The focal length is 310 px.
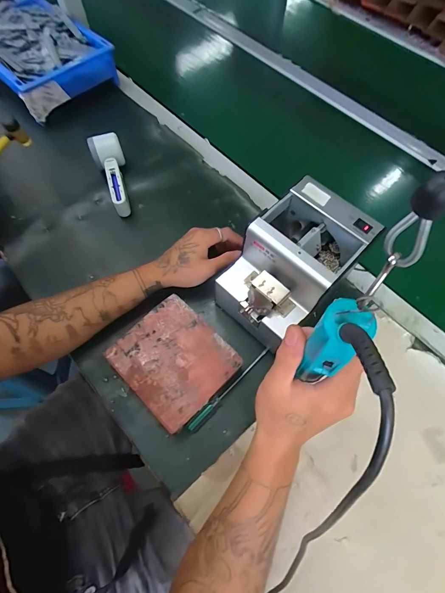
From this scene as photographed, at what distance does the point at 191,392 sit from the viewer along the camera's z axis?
1.311ft

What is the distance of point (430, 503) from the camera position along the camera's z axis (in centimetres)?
38.6

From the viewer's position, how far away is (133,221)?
1.872 feet

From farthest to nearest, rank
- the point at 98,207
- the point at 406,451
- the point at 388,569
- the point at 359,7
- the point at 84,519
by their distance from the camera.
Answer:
the point at 359,7 → the point at 98,207 → the point at 84,519 → the point at 406,451 → the point at 388,569

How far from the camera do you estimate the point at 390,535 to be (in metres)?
0.369

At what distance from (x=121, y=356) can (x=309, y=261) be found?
0.272 metres

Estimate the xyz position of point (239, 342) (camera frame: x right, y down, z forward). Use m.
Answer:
(0.026, 0.070, 0.475)

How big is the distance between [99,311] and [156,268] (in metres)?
0.100

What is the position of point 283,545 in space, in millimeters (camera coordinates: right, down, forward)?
(71, 287, 357)

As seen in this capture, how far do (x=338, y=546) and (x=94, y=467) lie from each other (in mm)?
393

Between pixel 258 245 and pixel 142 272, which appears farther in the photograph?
pixel 142 272

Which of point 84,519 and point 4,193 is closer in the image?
point 84,519

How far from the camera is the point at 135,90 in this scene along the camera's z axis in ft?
2.236

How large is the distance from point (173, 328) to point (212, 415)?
0.131m

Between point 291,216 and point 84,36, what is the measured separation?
23.25 inches

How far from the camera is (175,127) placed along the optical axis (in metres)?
0.674

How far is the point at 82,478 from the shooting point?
0.506 metres

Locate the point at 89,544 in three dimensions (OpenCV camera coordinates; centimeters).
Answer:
(-19.5, 36.4, 45.4)

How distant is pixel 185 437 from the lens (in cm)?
41.4

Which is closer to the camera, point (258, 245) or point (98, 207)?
point (258, 245)

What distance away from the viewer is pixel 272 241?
37.0 centimetres

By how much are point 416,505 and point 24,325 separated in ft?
1.775

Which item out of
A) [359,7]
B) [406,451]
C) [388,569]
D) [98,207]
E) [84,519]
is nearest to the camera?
[388,569]
